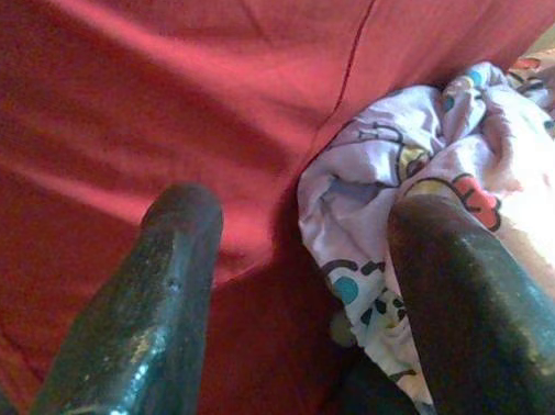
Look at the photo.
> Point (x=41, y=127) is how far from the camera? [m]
0.18 metres.
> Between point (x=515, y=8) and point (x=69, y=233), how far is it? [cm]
55 centimetres.
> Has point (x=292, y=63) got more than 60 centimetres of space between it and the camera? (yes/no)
No.
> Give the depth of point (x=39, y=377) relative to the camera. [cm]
34 centimetres.
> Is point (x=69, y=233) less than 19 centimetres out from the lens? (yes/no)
No.
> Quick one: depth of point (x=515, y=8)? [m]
0.52 metres.
